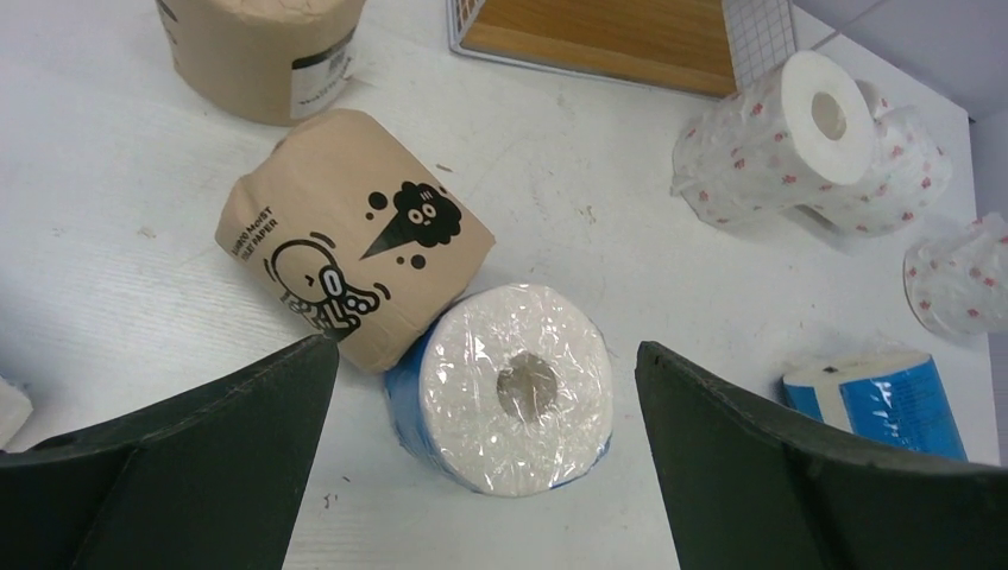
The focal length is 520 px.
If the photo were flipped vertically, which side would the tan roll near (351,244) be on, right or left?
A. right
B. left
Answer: B. left
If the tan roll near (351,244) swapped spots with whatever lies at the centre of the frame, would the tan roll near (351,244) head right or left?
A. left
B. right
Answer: B. right
